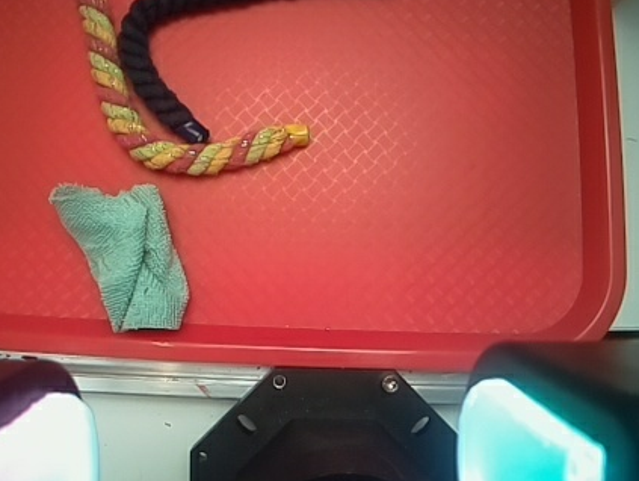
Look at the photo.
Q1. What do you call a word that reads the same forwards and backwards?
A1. A palindrome

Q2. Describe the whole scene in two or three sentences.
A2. A red tray with rounded corners and a textured surface lies under the camera. On its left side are a dark rope, a multicoloured twisted rope and a crumpled green cloth, while the right side is empty. Parts of the gripper show along the bottom edge of the photo.

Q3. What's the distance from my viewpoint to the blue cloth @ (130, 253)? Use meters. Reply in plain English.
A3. Maybe 0.250 m.

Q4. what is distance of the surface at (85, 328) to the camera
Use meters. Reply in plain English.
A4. Somewhere near 0.254 m.

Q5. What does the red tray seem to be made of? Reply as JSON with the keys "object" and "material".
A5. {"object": "red tray", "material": "plastic"}

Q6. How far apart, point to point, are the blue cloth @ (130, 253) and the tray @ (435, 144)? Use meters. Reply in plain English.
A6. ~0.176 m

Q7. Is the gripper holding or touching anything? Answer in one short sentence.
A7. The gripper doesn't appear to be holding or touching anything.

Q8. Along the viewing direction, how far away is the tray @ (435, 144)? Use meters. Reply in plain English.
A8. 0.284 m.

